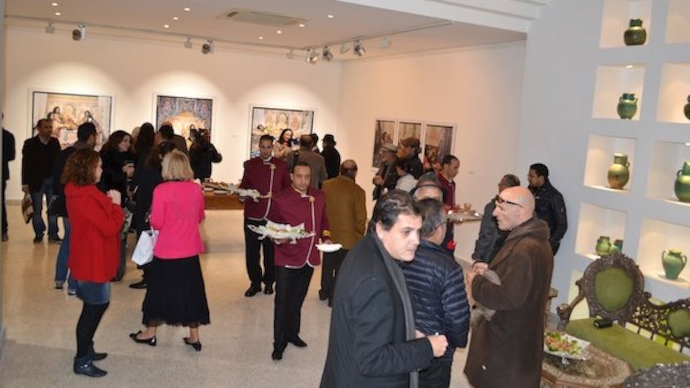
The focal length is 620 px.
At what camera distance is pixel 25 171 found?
907cm

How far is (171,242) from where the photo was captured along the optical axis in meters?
5.21

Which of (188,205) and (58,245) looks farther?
(58,245)

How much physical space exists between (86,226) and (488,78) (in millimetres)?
6887

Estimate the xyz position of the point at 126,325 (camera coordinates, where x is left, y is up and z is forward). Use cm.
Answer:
(216, -130, 618)

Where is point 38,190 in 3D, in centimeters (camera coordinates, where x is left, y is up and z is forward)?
(456, 5, 931)

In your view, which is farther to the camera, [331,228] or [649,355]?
[331,228]

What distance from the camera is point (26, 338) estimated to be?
5.64 metres

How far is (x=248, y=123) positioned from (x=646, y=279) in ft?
32.1

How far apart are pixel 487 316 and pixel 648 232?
10.8 feet

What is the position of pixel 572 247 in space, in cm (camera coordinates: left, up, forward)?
(-261, -62, 716)

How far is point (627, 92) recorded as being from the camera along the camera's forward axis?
7.02 metres

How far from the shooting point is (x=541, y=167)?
24.0ft

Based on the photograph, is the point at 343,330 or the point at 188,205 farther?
the point at 188,205

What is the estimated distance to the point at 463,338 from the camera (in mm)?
3250

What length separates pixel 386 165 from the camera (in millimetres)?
9180

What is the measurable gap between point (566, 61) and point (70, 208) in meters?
5.59

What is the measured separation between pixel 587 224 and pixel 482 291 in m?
3.87

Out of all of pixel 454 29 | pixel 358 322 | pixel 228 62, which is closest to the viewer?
pixel 358 322

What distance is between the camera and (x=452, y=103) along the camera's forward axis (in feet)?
34.8

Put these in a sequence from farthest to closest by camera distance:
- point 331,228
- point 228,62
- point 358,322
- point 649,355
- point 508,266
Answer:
point 228,62
point 331,228
point 649,355
point 508,266
point 358,322

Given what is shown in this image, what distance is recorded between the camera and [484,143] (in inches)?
385

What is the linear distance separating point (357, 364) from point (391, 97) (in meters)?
10.3
